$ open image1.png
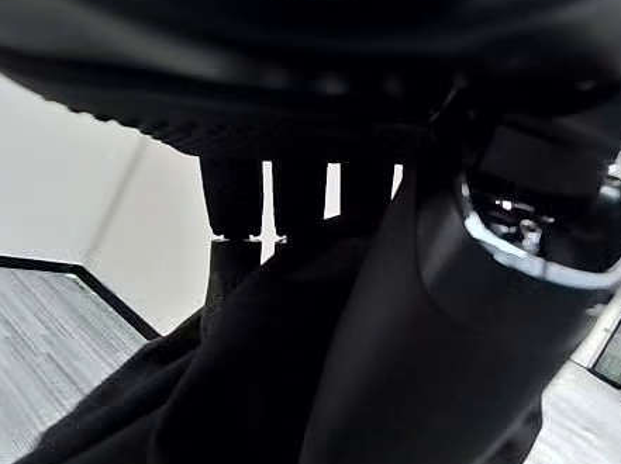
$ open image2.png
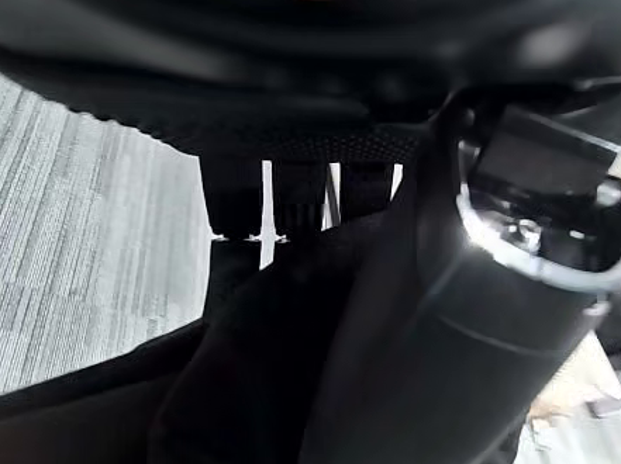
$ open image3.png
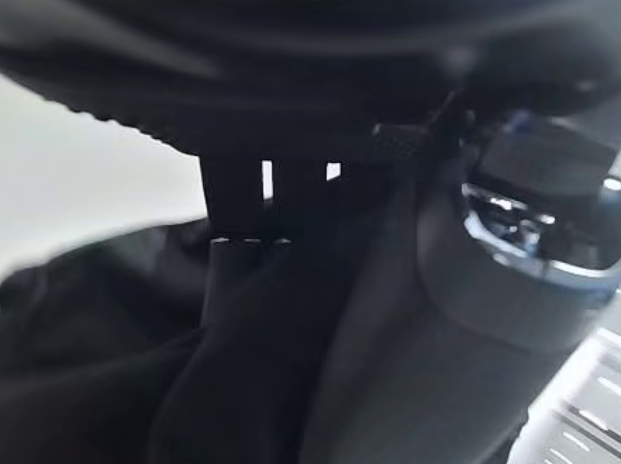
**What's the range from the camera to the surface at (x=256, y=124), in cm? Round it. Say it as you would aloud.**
Seven centimetres

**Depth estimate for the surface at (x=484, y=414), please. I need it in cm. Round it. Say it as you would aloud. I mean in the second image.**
Six centimetres

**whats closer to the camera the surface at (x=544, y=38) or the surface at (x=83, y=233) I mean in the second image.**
The surface at (x=544, y=38)

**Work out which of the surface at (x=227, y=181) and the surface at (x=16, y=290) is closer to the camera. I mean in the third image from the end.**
The surface at (x=227, y=181)

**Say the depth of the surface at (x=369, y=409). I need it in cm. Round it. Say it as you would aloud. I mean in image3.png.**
Seven centimetres

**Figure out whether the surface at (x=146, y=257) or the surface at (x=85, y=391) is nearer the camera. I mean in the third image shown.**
The surface at (x=85, y=391)

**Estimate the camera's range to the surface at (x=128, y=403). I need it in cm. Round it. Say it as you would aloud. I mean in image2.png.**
Nine centimetres

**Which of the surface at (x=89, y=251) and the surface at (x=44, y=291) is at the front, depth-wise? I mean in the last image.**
The surface at (x=44, y=291)

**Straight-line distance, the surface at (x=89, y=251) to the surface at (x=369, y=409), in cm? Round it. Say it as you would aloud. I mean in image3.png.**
Twelve centimetres

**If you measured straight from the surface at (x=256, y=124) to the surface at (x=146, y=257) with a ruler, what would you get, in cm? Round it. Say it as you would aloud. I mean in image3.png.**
Ten centimetres

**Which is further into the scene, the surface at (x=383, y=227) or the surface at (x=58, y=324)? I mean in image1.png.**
The surface at (x=58, y=324)

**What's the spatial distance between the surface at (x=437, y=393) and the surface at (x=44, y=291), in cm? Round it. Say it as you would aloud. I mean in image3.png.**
Ten centimetres

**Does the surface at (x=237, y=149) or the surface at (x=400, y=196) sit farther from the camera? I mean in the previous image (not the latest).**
The surface at (x=237, y=149)

